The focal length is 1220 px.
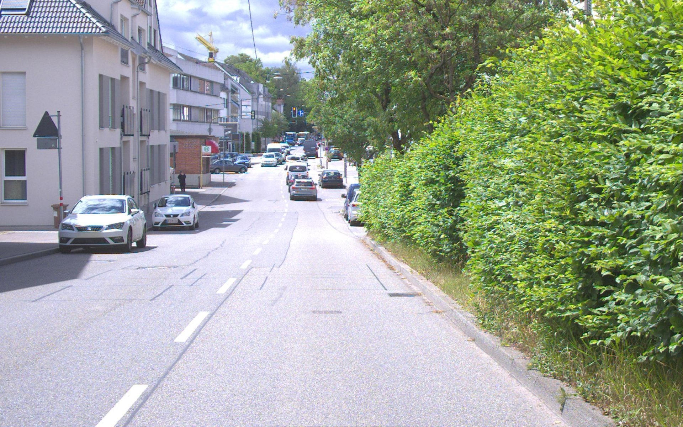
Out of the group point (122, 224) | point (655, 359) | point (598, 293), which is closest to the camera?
point (655, 359)

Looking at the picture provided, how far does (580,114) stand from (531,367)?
2.83 metres

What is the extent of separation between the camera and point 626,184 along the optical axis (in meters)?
7.09

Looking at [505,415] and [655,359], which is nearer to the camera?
[655,359]

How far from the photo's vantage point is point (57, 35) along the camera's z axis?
151ft

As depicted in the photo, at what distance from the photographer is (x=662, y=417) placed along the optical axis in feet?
22.2

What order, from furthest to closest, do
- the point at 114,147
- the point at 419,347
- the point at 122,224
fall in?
the point at 114,147 → the point at 122,224 → the point at 419,347

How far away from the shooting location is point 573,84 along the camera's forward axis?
8390mm

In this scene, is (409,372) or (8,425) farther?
(409,372)

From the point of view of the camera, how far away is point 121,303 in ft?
54.1

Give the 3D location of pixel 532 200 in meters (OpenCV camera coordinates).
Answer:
(1.57, -0.07, 9.88)

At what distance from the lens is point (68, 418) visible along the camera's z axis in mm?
8360

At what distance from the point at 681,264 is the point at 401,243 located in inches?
928

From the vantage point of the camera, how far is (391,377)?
1023cm

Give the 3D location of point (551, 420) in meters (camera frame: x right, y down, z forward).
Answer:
(1.44, 1.43, 8.30)

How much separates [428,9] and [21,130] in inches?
1094

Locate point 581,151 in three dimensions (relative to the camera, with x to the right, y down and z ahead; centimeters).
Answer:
(162, -38, 813)

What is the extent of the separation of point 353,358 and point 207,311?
4.66 m

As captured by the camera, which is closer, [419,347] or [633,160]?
[633,160]

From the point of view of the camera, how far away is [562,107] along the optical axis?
8.58 metres

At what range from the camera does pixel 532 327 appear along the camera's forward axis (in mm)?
10590

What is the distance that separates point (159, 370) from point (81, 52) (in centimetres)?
3801

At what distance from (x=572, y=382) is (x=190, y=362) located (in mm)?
3670
